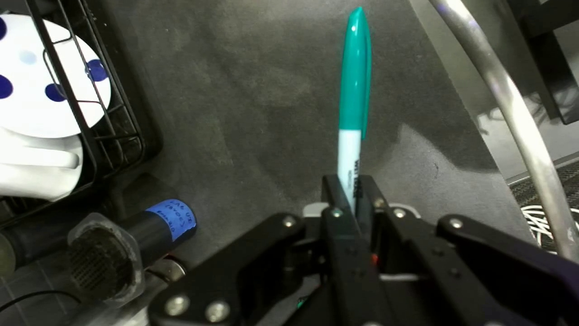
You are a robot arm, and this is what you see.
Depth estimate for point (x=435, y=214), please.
336 millimeters, roughly.

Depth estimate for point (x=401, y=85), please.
323 millimeters, roughly.

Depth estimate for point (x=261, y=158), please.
391 millimeters, roughly.

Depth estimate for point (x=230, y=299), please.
85 millimeters, roughly.

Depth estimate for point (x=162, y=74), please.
415 millimeters, roughly.

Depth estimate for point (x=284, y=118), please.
371 millimeters, roughly.

